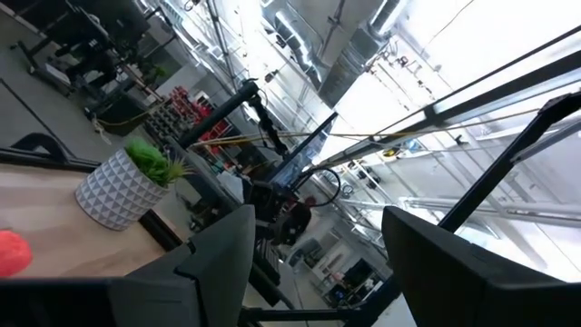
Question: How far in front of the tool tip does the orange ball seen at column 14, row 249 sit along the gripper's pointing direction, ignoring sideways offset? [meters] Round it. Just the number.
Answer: 0.17

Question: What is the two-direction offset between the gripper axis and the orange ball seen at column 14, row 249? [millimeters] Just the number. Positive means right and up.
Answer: -319, -141

